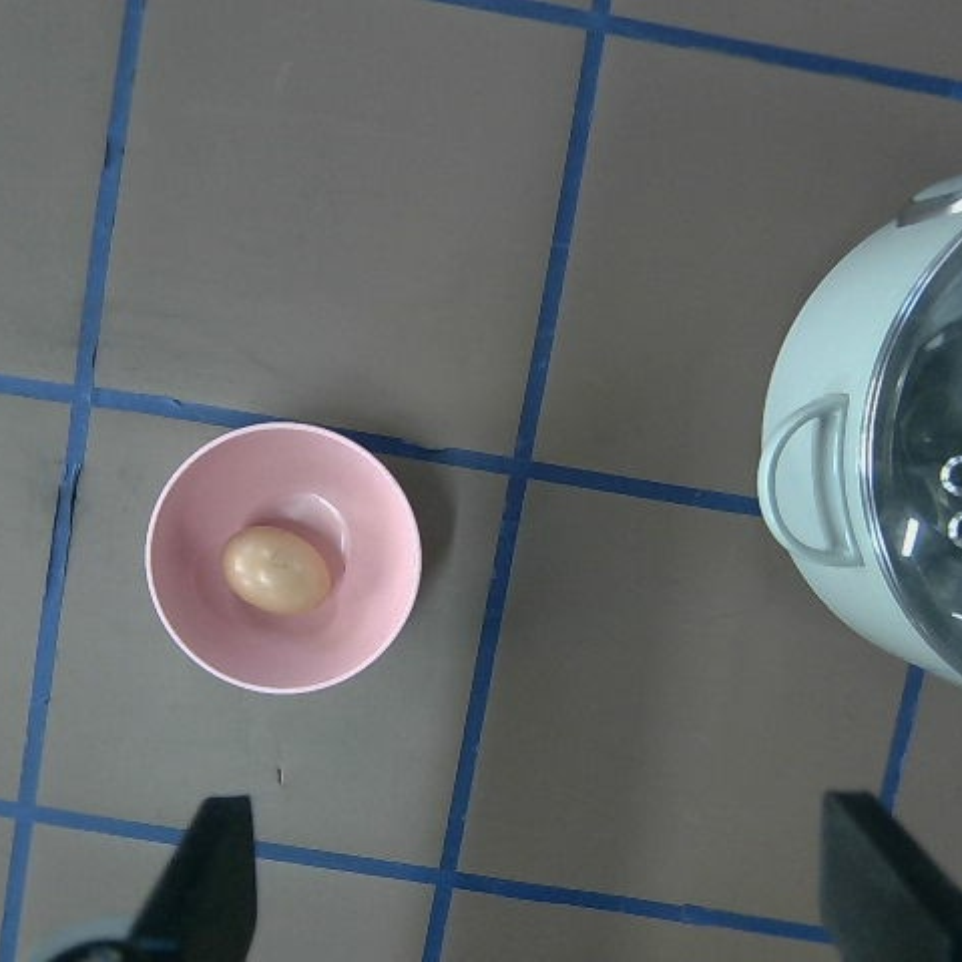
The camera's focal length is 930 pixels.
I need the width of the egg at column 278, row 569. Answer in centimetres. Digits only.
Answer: 4.2
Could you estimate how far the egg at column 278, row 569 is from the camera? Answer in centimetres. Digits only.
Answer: 47.7
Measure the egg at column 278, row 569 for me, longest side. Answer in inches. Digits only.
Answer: 2.3
